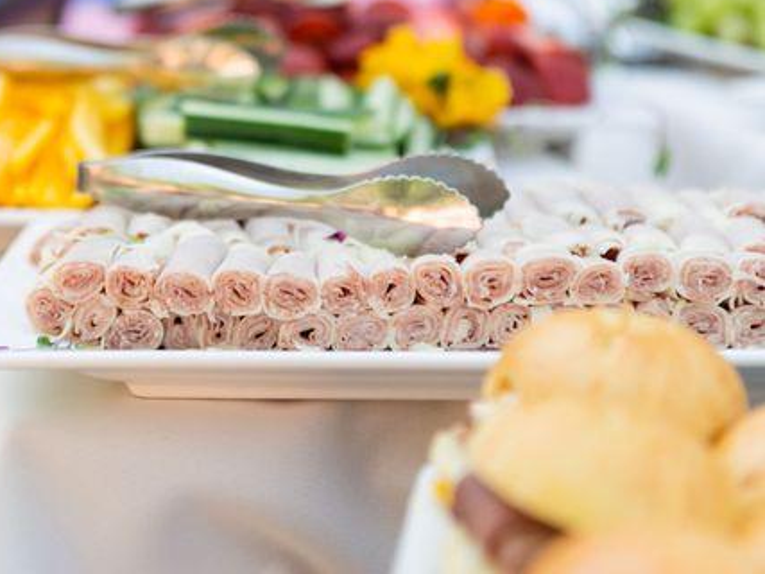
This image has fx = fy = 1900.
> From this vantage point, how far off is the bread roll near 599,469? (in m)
The bread roll near 599,469 sits about 0.602 m away.
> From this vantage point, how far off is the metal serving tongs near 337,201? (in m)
The metal serving tongs near 337,201 sits about 0.849 m away.
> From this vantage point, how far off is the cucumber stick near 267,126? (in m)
The cucumber stick near 267,126 sits about 1.043 m away.
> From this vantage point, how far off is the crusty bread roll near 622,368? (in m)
The crusty bread roll near 622,368 sits about 0.641 m away.
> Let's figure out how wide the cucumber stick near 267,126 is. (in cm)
I'd estimate 2.0 cm.
